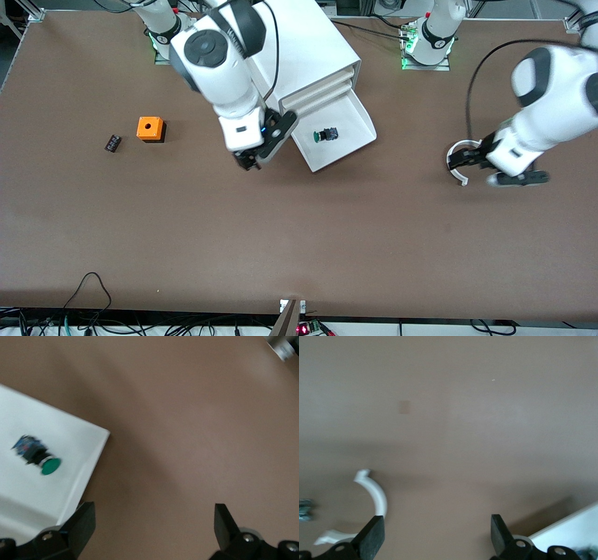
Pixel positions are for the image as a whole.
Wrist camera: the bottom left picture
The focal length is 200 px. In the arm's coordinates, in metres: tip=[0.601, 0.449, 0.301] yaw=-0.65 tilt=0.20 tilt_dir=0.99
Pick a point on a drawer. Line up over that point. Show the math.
Drawer: at (78, 460)
Going straight down, the gripper lands at: (166, 471)
Offset right in the picture ≈ -0.176 m
Offset up in the picture ≈ 0.030 m
Picture right, in the arm's axes = (cos(yaw), sin(yaw)) = (cos(-0.65), sin(-0.65)) = (0.796, -0.605)
Picture up, in the arm's axes = (-sin(yaw), cos(yaw)) = (0.605, 0.796)
Move = offset right × picture right + offset up × picture up = -0.176 × (0.796, -0.605) + 0.030 × (0.605, 0.796) = (-0.122, 0.130) m
Target = tip + move = (0.601, 0.449) + (-0.122, 0.130) = (0.479, 0.579) m
Distance to move = √((-0.122)² + 0.130²) = 0.178 m
Lined up already (within 0.02 m)? 0.178 ≥ 0.02, so no
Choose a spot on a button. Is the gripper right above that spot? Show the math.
Button: at (37, 457)
Going straight down, the gripper lands at: (166, 471)
Offset right in the picture ≈ -0.229 m
Offset up in the picture ≈ 0.037 m
Picture right, in the arm's axes = (cos(yaw), sin(yaw)) = (cos(-0.65), sin(-0.65)) = (0.796, -0.605)
Picture up, in the arm's axes = (-sin(yaw), cos(yaw)) = (0.605, 0.796)
Move = offset right × picture right + offset up × picture up = -0.229 × (0.796, -0.605) + 0.037 × (0.605, 0.796) = (-0.160, 0.168) m
Target = tip + move = (0.601, 0.449) + (-0.160, 0.168) = (0.441, 0.617) m
Distance to move = √((-0.160)² + 0.168²) = 0.232 m
Lined up (within 0.02 m)? 0.232 ≥ 0.02, so no
